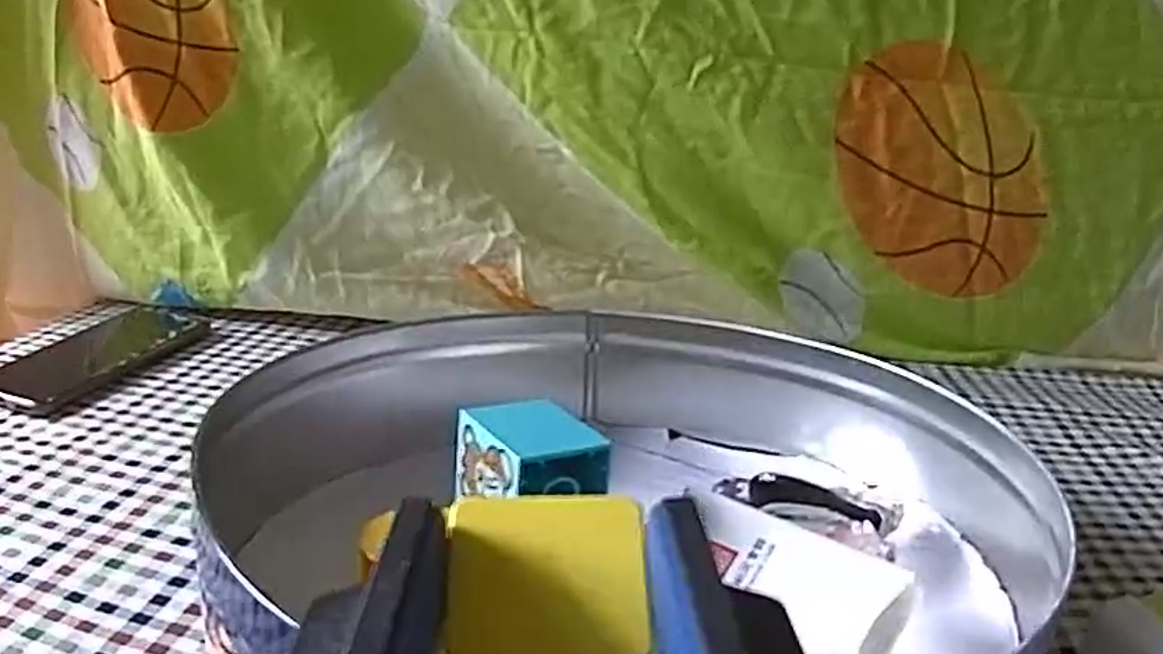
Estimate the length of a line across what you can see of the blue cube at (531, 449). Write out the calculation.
Physical size ~ 4.5 cm
Endpoints: (458, 451), (608, 447)
Size in pixels = sqrt((608 - 458)**2 + (451 - 447)**2) = 150 px
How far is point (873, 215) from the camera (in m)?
0.496
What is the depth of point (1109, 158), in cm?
46.3
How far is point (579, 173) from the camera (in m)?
0.521
